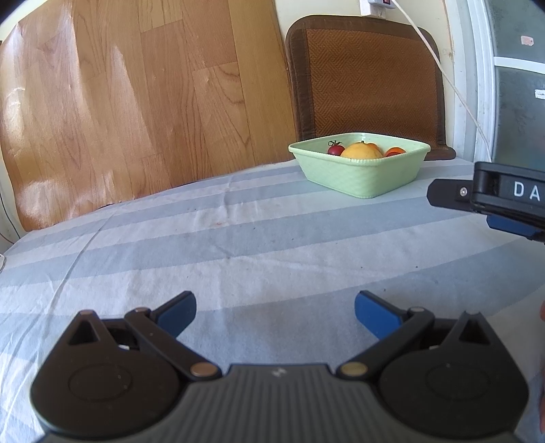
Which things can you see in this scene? A striped table surface, a green container with round produce, a wooden panel, a brown chair back and black gripper parts.
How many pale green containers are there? Just one.
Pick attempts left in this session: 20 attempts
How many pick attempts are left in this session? There are 20 attempts left in this session.
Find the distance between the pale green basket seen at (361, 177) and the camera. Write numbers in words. twenty-eight centimetres
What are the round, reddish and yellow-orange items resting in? They are resting in a pale green container on the table.
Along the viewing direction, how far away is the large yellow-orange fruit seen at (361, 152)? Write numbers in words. twenty-nine centimetres
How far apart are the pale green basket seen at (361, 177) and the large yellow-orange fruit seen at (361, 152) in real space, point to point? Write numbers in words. four centimetres
